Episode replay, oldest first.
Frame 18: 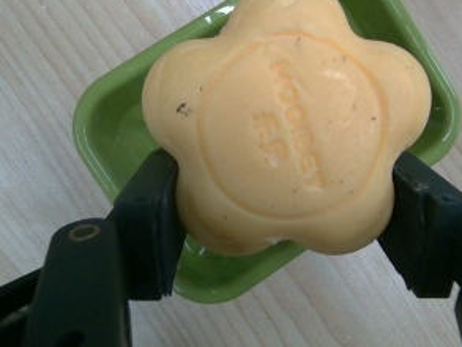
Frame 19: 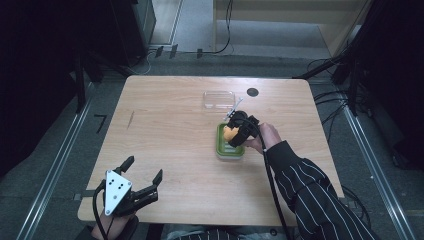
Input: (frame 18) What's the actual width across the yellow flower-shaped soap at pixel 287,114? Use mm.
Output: About 61 mm across.
